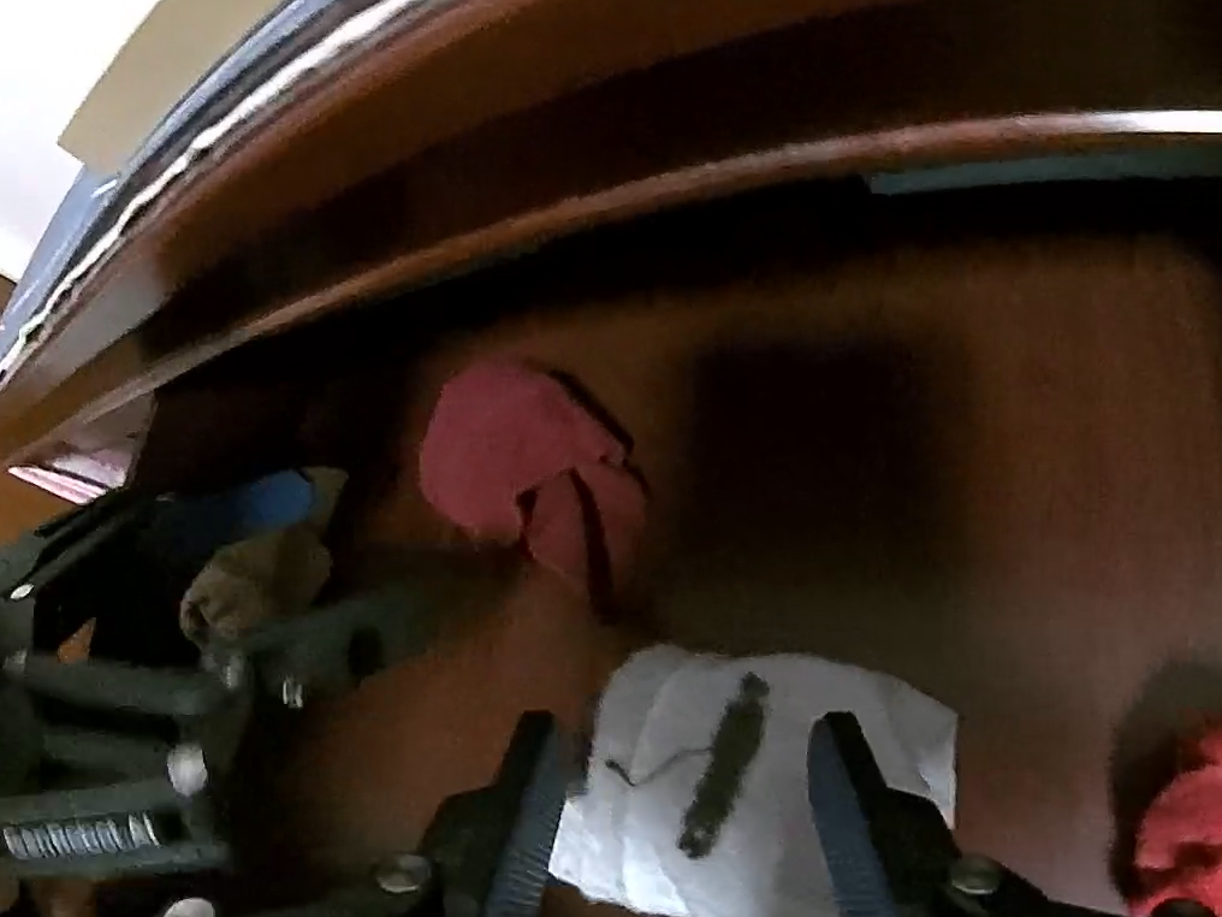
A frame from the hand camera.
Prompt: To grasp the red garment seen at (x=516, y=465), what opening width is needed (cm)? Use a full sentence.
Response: For the red garment seen at (x=516, y=465), the width is 5.6 cm.

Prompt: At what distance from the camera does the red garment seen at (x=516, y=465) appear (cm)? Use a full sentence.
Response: In this image, the depth of the red garment seen at (x=516, y=465) is roughly 25.8 cm.

